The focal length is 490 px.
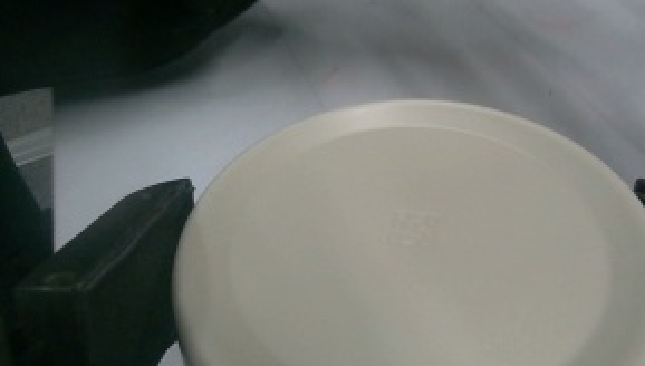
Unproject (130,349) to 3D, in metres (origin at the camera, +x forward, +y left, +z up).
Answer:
(0.072, 0.027, -0.024)

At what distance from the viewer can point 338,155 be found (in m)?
0.09

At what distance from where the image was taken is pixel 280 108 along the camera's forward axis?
0.658 ft

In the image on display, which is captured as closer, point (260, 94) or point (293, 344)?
point (293, 344)

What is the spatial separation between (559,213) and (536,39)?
6.10 inches

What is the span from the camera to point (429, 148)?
89mm

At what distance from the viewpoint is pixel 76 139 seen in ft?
0.68

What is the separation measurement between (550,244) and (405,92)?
0.13 metres

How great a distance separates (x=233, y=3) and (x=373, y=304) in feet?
0.54

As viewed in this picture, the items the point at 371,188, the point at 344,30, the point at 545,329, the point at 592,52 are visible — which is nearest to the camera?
the point at 545,329

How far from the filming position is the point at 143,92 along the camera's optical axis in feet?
0.72

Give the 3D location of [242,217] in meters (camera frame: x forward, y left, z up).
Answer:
(0.083, 0.013, -0.006)

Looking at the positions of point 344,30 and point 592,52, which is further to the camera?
point 344,30

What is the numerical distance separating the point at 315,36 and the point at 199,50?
55mm

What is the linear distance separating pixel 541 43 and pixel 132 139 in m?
0.18

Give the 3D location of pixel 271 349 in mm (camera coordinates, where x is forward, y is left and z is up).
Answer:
(66, 7, -22)

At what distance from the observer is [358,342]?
6.6cm

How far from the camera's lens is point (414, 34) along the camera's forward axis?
217 mm

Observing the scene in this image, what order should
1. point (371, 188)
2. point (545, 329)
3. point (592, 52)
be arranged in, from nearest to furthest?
point (545, 329) → point (371, 188) → point (592, 52)

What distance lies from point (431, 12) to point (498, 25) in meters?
0.03

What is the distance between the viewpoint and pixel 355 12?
23.4cm

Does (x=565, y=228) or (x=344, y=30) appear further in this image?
(x=344, y=30)

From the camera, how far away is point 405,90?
0.20 meters
